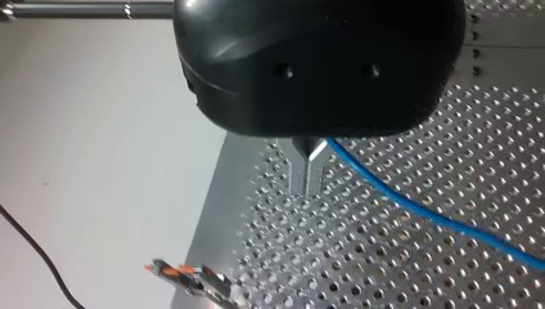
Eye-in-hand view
Question: Compute the depth of the clip located at (187, 277) in camera coordinates.
Answer: 242 millimeters.

Question: Report the depth value at the spot at pixel (4, 28).
Answer: 702 millimeters.

Question: What distance is the spot at pixel (368, 219) from the camera at?
Answer: 391 millimeters.

Question: Judge whether the spot at pixel (176, 138) lies more than 200 millimeters away from the camera. Yes or no?
Answer: Yes.

Question: Need depth of the spot at pixel (62, 81) from the camera.
Answer: 602 millimeters.

Question: Estimate depth: the spot at pixel (287, 174).
Answer: 431 millimeters.

Question: What distance is there between the clip located at (187, 277) and the spot at pixel (71, 280)?
Answer: 258 millimeters.

Question: What distance separates the spot at pixel (71, 280) from the camera?
Answer: 429 millimeters.

